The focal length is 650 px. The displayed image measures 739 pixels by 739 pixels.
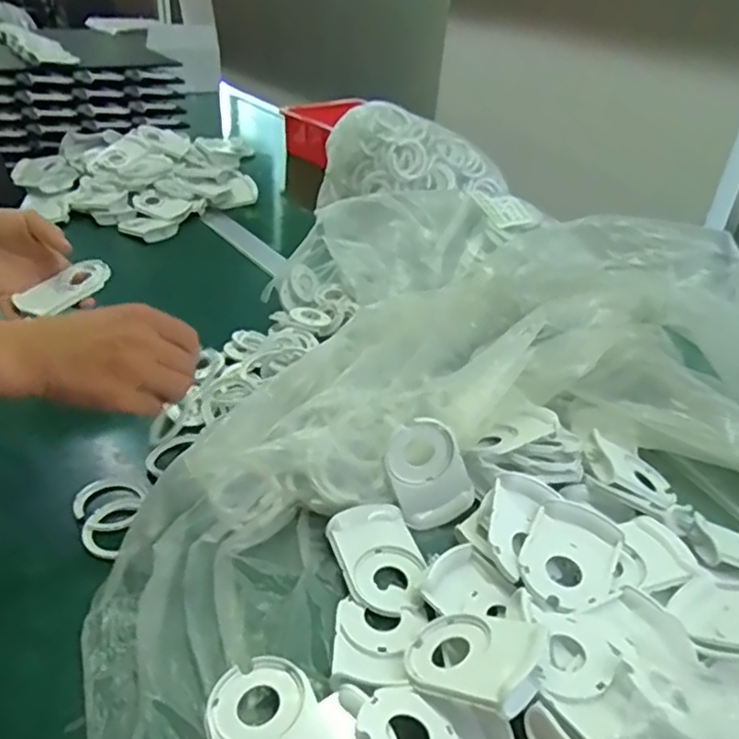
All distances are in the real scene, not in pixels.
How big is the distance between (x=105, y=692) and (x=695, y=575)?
1.232 ft

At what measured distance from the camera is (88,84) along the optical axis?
3.749 feet

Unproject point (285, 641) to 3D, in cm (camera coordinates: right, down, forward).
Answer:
(-5.1, 16.4, 39.1)

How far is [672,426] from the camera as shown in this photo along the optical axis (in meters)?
0.544

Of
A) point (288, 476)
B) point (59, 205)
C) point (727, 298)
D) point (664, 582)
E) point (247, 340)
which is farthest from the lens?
point (59, 205)

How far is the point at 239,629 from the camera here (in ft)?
1.323

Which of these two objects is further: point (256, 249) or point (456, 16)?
point (456, 16)

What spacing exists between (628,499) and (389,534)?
0.184m

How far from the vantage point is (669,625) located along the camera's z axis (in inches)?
14.62

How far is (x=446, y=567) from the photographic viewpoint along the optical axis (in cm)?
43.1

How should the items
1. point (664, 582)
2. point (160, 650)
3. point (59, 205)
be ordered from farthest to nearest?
1. point (59, 205)
2. point (664, 582)
3. point (160, 650)

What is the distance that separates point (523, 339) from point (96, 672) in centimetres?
37.2

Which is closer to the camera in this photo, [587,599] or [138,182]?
[587,599]

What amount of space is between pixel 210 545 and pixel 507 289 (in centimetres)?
36.9

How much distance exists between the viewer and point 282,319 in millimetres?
713

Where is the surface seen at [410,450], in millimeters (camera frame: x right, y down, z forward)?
(30, 60, 479)

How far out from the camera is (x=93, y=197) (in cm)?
100.2

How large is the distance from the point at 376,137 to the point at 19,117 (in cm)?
65.6

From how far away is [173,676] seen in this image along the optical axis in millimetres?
365

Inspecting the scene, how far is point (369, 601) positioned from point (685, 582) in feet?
0.690

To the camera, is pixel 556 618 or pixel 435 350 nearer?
pixel 556 618

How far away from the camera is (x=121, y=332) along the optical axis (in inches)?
16.89

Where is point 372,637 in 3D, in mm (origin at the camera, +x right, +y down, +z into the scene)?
(2, 166, 401)
